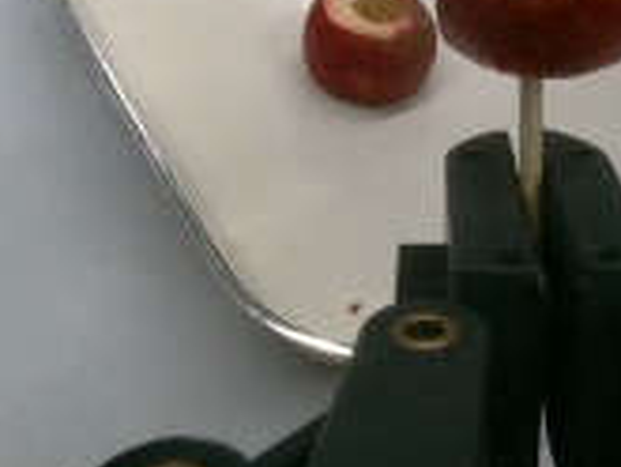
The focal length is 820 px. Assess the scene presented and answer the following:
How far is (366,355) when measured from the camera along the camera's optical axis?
0.07 m

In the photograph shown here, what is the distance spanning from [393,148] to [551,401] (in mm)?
100

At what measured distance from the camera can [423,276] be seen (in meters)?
0.08

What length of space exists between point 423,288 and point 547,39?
0.091 ft

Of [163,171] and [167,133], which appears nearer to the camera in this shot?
[163,171]

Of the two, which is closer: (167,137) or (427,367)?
(427,367)

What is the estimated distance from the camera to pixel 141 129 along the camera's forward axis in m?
0.15

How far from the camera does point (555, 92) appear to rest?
0.608ft

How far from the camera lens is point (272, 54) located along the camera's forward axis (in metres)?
0.19

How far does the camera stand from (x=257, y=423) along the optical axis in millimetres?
139

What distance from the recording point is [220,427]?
138 mm

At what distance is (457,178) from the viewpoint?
3.42 inches

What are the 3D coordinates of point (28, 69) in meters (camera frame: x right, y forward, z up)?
(-0.060, 0.184, 0.036)

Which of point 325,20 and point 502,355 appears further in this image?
point 325,20

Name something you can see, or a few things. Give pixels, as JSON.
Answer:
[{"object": "skewer", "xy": [532, 129]}]

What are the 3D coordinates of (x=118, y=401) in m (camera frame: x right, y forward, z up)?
(-0.030, 0.140, -0.027)

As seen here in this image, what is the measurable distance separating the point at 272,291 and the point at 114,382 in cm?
3.0
